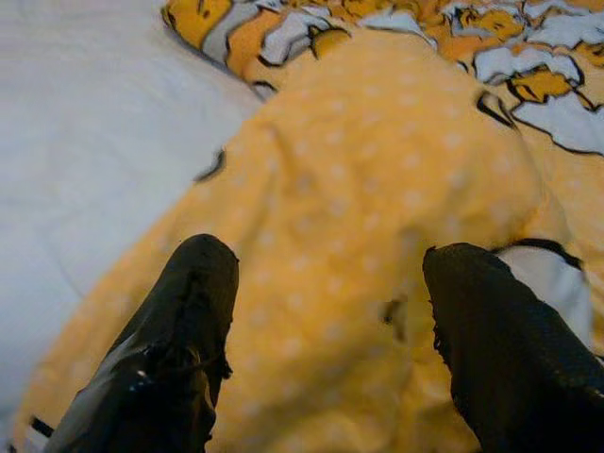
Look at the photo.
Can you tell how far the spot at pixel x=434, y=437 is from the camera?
about 234 millimeters
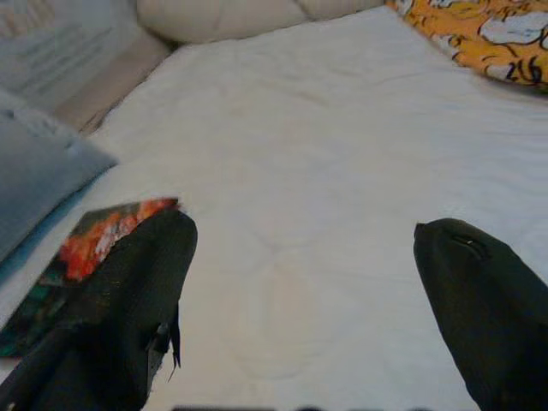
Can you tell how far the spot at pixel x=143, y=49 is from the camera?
about 1005 millimeters
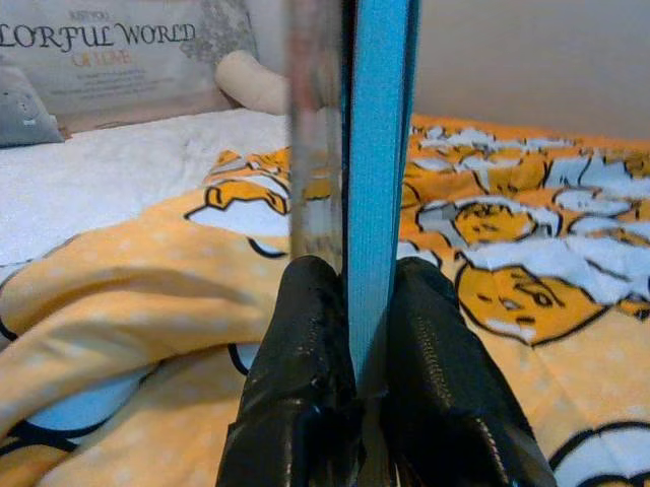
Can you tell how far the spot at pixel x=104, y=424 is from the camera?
about 279 millimeters
